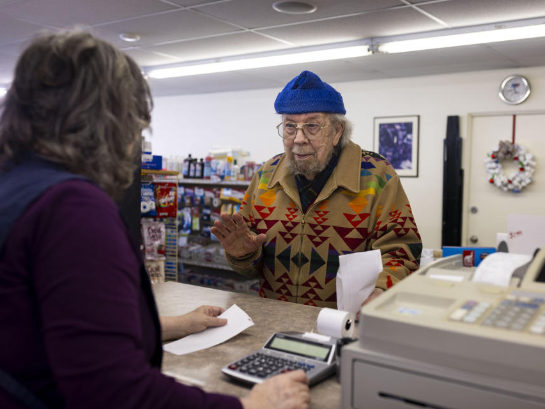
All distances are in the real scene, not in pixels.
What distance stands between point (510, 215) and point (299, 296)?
114 cm

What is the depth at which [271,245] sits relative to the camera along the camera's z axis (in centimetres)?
225

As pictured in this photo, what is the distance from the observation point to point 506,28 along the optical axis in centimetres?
430

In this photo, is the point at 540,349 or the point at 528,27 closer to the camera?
the point at 540,349

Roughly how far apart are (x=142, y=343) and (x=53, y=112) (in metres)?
0.42

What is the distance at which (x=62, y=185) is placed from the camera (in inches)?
32.3

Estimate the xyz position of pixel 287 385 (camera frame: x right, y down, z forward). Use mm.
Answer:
(30, 371, 1056)

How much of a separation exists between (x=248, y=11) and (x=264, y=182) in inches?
91.9

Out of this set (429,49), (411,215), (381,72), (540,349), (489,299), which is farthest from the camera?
(381,72)

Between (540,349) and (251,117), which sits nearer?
(540,349)

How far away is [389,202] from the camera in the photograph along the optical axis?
2.13 meters

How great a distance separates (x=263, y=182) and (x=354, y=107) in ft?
15.6

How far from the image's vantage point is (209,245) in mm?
6352

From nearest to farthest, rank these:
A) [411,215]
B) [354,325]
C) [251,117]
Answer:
[354,325], [411,215], [251,117]

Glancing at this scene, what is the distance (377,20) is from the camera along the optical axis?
4355mm

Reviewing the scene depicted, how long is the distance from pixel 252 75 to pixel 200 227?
207 cm

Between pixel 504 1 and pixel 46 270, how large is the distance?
4.04m

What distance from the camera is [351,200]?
218cm

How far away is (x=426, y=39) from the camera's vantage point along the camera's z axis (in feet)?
15.3

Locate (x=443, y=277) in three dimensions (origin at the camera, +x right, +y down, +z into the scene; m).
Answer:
(0.38, 0.16, 1.14)

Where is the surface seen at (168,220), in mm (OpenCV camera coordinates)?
(-781, 118, 3882)

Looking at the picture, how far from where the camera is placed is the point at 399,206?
2143 mm

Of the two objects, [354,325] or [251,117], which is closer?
[354,325]
